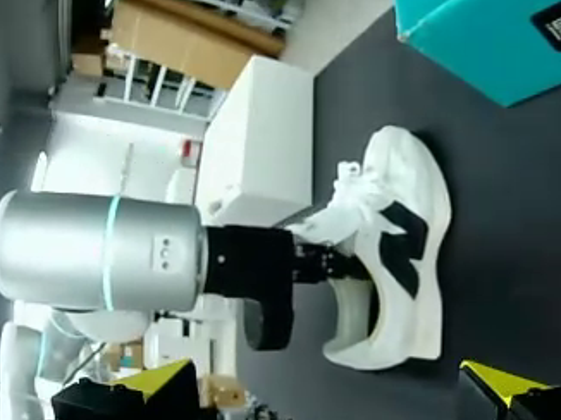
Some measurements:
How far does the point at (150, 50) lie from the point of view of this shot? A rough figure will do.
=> 342 cm
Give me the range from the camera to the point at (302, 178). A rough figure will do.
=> 68 cm
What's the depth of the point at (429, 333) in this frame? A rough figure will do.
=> 34 cm
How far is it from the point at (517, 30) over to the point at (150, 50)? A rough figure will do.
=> 389 cm
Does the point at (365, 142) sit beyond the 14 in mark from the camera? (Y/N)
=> Y
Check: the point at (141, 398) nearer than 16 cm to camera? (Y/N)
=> Y
